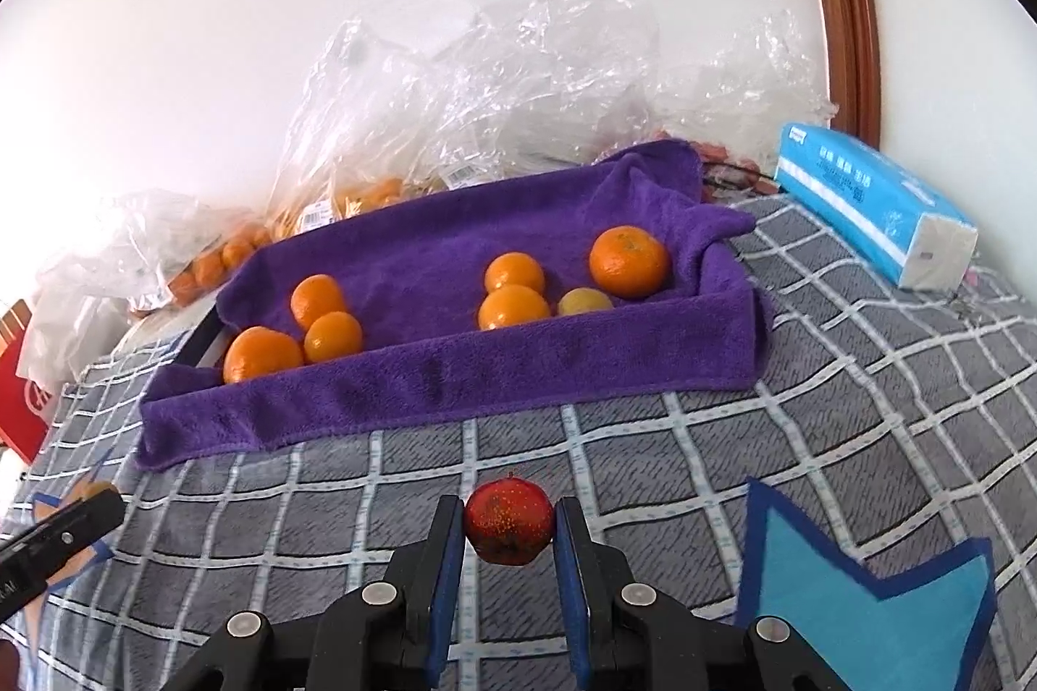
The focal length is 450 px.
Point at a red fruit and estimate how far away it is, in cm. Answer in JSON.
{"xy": [508, 530], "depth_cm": 10.6}
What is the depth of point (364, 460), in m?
0.19
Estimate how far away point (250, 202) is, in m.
0.46
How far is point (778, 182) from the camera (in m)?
0.31
